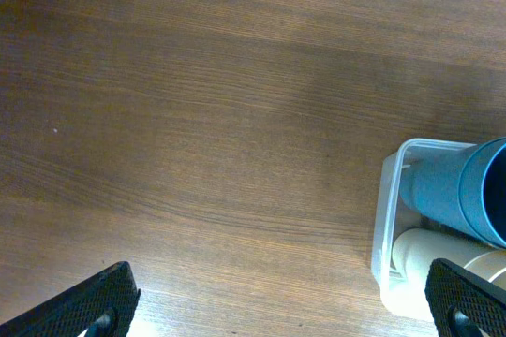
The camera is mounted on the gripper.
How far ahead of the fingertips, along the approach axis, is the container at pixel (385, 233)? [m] 0.200
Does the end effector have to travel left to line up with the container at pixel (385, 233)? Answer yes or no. no
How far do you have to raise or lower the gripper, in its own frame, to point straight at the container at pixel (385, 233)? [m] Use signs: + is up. -0.140
